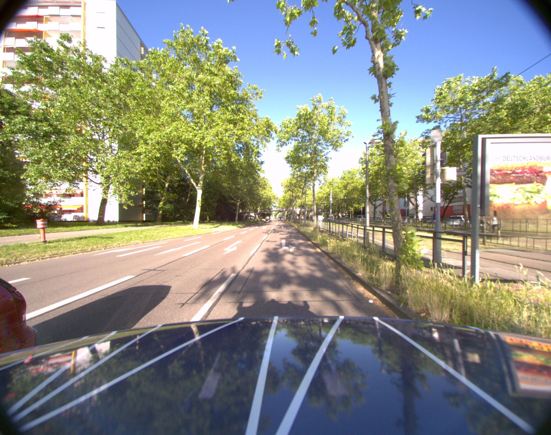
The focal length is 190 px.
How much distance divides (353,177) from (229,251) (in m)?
36.4

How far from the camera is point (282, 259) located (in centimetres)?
784

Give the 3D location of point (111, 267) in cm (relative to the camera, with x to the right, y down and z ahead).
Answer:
(-630, 181, 738)

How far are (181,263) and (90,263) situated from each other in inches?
149

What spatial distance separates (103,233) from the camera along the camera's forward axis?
15.4 metres

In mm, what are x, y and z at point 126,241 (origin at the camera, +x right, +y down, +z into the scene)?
(-9967, 1430, 12846)

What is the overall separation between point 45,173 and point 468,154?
34.3m

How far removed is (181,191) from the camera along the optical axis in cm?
3807

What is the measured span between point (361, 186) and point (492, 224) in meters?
38.3

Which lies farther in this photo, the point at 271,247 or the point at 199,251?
the point at 271,247

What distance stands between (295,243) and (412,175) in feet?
28.1

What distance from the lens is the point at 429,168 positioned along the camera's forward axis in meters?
5.71

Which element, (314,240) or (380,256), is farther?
(314,240)

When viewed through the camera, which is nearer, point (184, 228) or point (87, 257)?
point (87, 257)

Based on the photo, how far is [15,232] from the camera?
13214 mm

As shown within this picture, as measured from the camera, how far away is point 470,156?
18.3 m

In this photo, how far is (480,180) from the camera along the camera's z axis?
320 cm

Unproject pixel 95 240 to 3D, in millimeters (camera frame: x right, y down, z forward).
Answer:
(-11392, 1299, 12143)

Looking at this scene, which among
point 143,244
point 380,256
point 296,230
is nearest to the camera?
point 380,256

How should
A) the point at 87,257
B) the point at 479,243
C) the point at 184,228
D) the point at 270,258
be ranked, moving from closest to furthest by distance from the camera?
the point at 479,243 → the point at 270,258 → the point at 87,257 → the point at 184,228

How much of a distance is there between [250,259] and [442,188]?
679 cm

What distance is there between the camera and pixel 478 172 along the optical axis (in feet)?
10.5

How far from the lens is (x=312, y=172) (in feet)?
67.9
